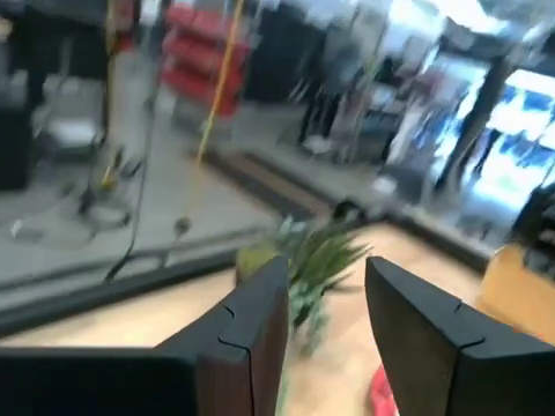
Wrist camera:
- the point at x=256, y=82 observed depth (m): 3.85
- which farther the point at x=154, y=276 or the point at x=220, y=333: point at x=154, y=276
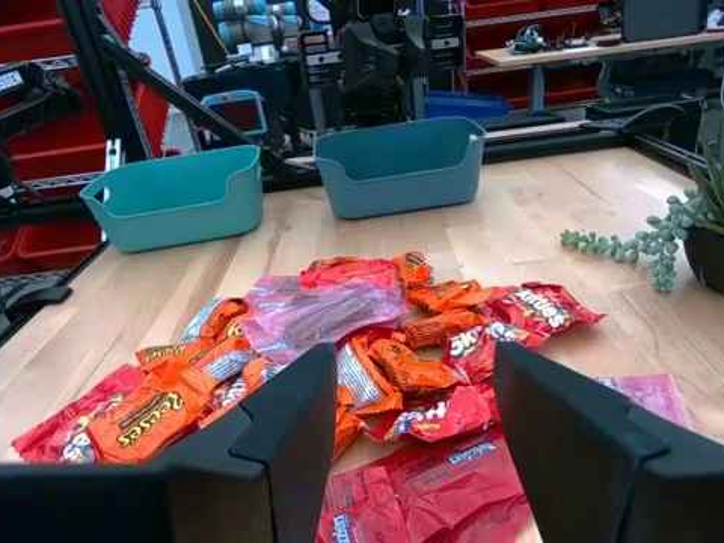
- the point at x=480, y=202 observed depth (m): 0.59
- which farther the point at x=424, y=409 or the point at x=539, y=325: point at x=539, y=325
